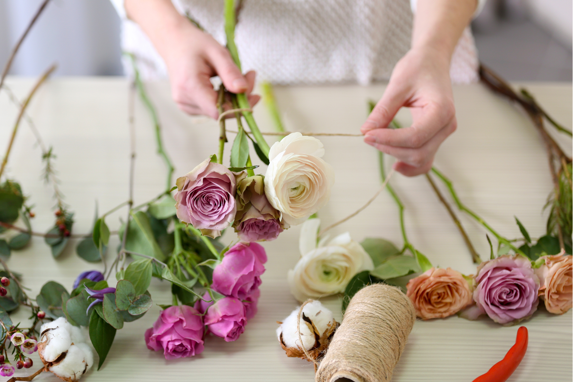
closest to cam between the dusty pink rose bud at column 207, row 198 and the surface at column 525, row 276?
The dusty pink rose bud at column 207, row 198.
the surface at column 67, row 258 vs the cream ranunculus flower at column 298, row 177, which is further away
The surface at column 67, row 258.
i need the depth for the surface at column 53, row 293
53 cm.
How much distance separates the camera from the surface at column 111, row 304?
49 cm.
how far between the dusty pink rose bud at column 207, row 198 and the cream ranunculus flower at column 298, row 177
7 cm.
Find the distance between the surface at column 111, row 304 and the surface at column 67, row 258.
16 cm.
